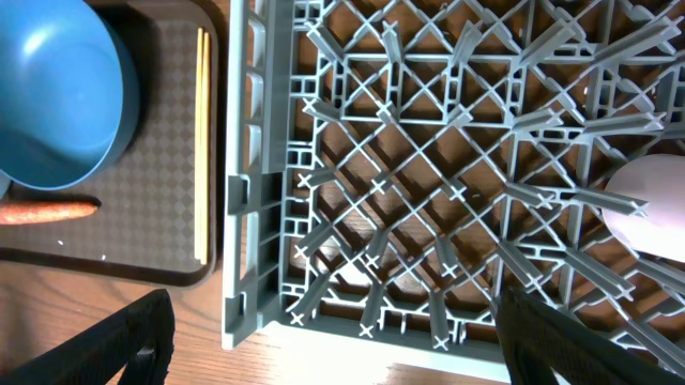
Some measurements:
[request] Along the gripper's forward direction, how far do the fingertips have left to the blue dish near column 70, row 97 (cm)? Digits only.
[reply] 32.5
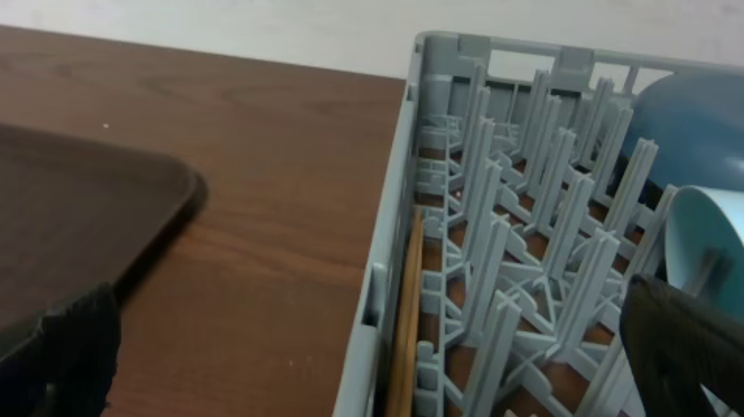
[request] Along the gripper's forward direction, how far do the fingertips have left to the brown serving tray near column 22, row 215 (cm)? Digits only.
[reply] 22.7
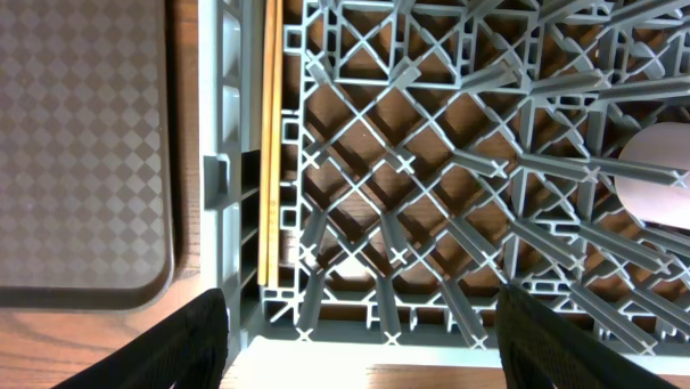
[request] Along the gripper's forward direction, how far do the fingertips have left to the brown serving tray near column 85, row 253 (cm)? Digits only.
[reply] 17.9
